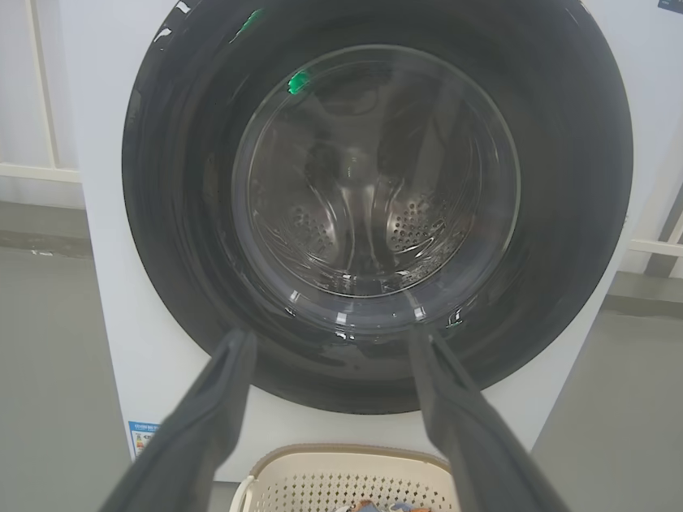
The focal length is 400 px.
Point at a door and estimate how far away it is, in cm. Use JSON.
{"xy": [580, 184], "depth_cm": 37.6}
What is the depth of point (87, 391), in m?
0.762
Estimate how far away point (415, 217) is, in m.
0.469
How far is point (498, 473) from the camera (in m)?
0.065
